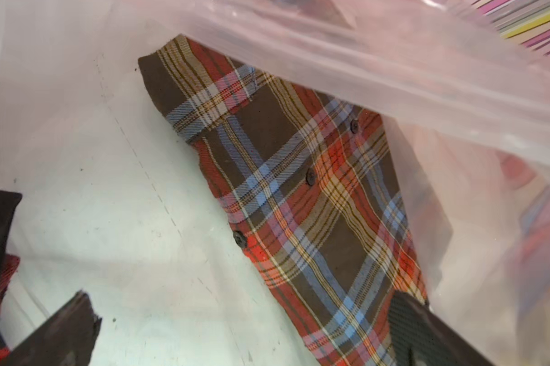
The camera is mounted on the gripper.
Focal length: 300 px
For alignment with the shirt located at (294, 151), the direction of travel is right.
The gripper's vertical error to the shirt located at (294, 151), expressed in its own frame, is 0.04 m down.
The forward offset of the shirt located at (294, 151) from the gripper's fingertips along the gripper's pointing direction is 0.16 m.
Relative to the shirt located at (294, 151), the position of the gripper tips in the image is lower.
